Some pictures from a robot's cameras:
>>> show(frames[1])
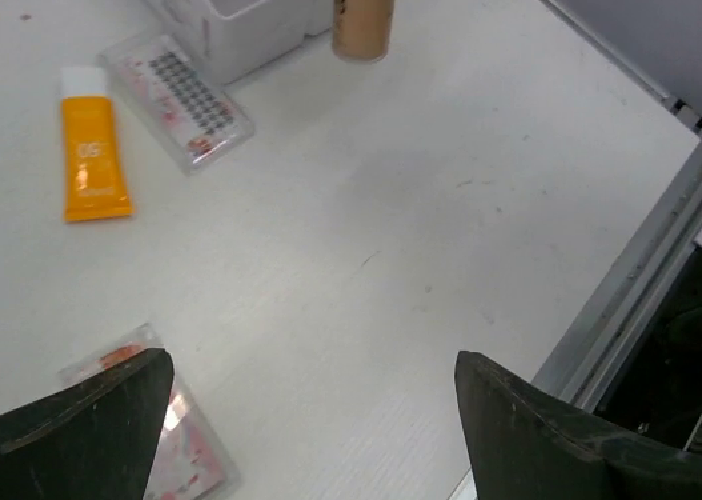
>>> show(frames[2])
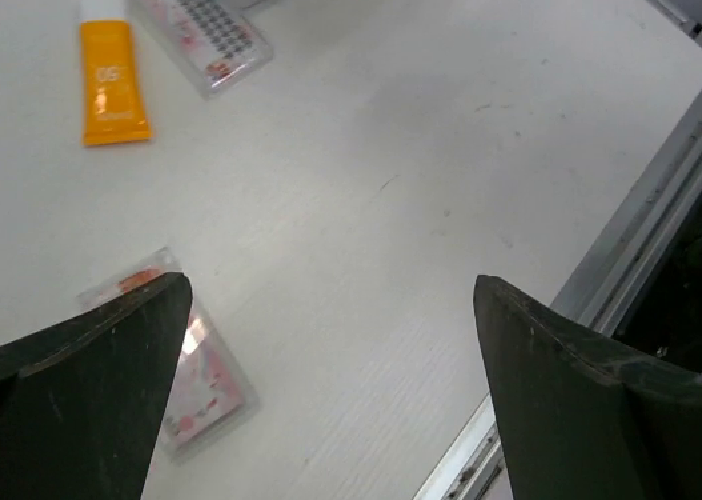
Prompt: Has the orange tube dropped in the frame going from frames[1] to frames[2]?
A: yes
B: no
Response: B

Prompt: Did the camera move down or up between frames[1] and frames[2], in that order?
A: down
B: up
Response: A

